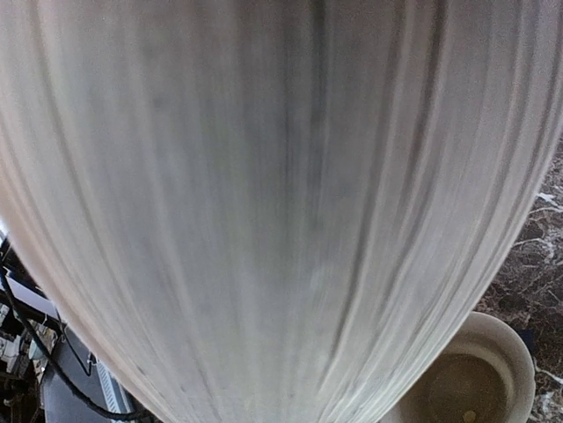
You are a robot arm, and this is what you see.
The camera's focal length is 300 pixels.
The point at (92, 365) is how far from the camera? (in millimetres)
575mm.

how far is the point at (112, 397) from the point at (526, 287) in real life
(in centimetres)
70.2cm.

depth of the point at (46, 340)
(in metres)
0.757m.

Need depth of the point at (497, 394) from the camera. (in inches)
7.0in.

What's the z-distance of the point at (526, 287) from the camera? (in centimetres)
22.1cm.

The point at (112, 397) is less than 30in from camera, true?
Yes.

